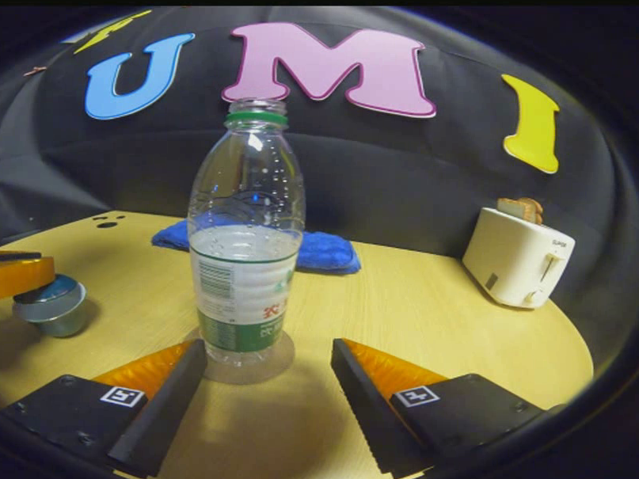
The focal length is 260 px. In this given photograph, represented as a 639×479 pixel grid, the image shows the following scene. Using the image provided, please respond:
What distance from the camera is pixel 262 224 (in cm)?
12.7

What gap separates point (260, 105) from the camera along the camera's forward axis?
116 mm

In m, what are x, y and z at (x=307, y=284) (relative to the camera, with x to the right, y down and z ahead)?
(-0.016, 0.072, 0.352)

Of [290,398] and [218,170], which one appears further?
[290,398]

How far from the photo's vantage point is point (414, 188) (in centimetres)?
49.1

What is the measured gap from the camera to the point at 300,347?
221 millimetres

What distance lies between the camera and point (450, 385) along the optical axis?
77mm

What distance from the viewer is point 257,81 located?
390mm

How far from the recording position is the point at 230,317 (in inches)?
5.50

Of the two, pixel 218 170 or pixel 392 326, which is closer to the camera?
pixel 218 170

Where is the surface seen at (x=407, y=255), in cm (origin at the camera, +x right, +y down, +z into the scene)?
(19.6, 3.6, 53.3)

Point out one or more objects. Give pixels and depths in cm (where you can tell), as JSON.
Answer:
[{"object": "round transparent coaster", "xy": [275, 369]}, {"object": "white toaster", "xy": [517, 256]}, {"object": "lid", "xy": [49, 290]}, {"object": "grey teacup", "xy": [62, 321], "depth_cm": 12.4}]

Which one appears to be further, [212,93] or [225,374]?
[212,93]

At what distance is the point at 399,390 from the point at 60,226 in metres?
0.795

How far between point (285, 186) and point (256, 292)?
0.069 metres

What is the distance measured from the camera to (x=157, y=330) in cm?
19.9

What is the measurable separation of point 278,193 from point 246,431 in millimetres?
175

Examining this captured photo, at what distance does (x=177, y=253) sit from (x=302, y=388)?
329 millimetres
